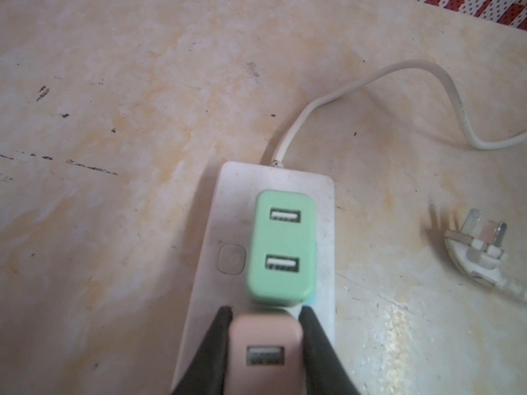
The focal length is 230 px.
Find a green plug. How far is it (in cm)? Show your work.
Location: (282, 244)
Opposite edges: (250, 246), (316, 250)
Apparent span = sqrt((316 - 250)^2 + (250 - 246)^2) = 66 px
Physical span ≈ 2.5 cm
Distance = focal length * physical span / apparent span = 230 * 2.5 / 66 = 8.7 cm
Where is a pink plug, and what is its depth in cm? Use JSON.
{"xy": [264, 344], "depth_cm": 7.3}
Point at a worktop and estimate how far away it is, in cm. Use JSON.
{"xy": [78, 202], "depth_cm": 16.5}
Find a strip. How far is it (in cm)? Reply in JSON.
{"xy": [217, 209], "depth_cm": 13.7}
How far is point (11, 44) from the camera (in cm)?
22.2
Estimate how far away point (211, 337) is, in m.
0.075
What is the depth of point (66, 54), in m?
0.221
